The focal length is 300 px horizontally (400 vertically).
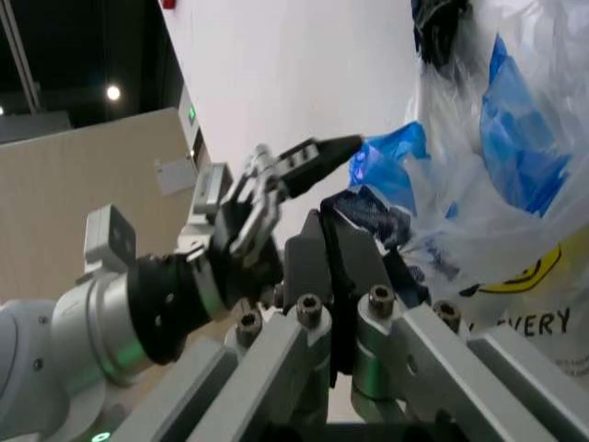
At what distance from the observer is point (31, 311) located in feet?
0.769

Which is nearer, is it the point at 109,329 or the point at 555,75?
the point at 109,329

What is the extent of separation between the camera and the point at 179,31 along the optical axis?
1015 millimetres

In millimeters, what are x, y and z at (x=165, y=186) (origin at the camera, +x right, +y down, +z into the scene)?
(-937, -210, 2206)

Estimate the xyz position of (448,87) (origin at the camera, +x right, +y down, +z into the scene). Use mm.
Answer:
(201, -132, 381)

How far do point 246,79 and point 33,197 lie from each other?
176.9cm

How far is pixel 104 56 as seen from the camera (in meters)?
3.540

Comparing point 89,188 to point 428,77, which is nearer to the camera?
point 428,77

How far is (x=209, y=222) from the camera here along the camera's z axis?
0.844 ft

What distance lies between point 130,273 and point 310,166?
15.1 cm

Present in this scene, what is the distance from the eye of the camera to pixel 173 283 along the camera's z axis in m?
0.225

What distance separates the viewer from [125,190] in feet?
6.766

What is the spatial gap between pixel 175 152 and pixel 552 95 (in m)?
2.387

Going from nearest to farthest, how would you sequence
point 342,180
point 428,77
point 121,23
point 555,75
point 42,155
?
point 555,75, point 428,77, point 342,180, point 42,155, point 121,23

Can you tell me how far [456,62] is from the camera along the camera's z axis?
36.0 cm

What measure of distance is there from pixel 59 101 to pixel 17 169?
2.253 m

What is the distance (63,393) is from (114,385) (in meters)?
0.035

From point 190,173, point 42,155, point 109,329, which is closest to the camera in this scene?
point 109,329

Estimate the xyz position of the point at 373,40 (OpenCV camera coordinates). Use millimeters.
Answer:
(128, -217, 471)

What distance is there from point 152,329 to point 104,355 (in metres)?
0.034

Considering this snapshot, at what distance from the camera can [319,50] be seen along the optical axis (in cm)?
56.2

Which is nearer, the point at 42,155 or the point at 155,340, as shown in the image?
the point at 155,340

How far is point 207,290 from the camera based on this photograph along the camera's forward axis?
22.6 centimetres
